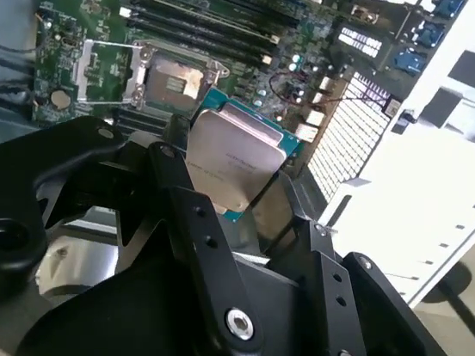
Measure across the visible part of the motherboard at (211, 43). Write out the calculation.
Actual size ~ 29.1 cm
Opposite edges: (42, 40), (328, 46)
Size in the image = sqrt((328 - 42)**2 + (46 - 40)**2) = 286 px
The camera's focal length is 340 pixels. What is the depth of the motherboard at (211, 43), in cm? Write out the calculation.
Depth = focal length * actual size / size in the image = 340 * 29.1 / 286 = 34.6 cm
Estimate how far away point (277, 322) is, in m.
0.08
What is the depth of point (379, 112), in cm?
26.4
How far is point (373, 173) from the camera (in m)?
0.26
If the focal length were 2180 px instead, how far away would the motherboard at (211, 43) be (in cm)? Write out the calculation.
Depth = focal length * actual size / size in the image = 2180 * 29.1 / 286 = 221.8 cm
